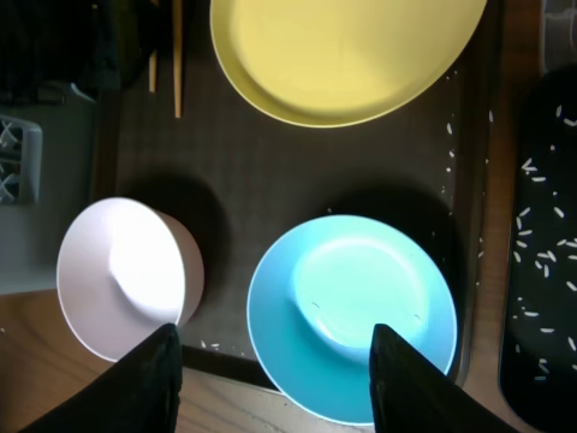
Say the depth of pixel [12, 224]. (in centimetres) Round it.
That's 28 centimetres.
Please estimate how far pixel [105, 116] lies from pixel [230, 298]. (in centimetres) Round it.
About 19 centimetres.
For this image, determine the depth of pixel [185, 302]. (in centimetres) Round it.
Roughly 26 centimetres from the viewpoint.
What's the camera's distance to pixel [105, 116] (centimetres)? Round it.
Pixel [105, 116] sits about 33 centimetres away.
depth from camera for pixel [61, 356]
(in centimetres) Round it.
Its depth is about 36 centimetres.
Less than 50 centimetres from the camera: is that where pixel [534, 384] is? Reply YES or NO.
YES.
